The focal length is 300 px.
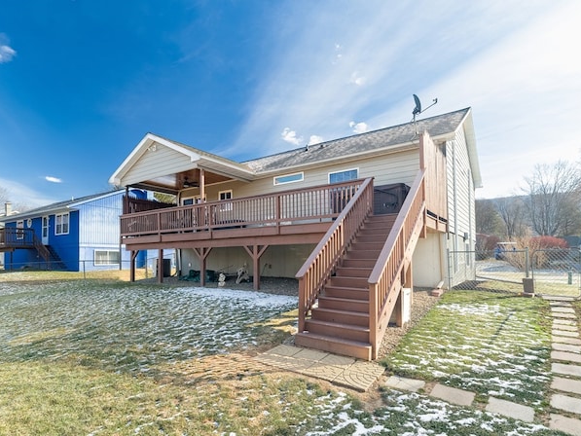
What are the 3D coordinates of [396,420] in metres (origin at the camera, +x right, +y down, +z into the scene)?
(0.96, 1.84, 2.68)

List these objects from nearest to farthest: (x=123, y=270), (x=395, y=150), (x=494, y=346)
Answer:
(x=494, y=346), (x=395, y=150), (x=123, y=270)

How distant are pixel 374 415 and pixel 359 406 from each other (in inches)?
7.3

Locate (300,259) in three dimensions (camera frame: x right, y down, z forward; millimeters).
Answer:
(358, 1509, 10879)

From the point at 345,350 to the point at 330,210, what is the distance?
4.42 meters

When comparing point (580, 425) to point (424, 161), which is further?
point (424, 161)

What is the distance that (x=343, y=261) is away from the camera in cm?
607

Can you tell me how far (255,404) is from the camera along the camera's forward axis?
2.98 m

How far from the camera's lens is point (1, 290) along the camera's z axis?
13.0 metres

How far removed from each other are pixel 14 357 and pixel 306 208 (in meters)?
6.69

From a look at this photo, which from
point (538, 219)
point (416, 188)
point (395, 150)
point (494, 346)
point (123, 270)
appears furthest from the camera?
point (538, 219)

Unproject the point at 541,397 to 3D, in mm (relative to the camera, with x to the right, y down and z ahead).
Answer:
(2583, 1846, 3023)

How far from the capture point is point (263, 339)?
497 cm

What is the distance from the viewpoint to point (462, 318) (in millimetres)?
5814

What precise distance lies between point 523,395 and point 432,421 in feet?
4.00

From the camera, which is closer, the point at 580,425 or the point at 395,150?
the point at 580,425

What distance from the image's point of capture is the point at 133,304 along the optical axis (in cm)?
810

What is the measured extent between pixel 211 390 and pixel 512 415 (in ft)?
9.73

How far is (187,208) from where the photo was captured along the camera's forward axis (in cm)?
1089

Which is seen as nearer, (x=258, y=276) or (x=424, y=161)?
(x=424, y=161)

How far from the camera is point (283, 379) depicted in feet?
11.6

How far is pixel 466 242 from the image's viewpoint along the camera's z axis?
12.6 m

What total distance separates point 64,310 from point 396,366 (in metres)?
8.37
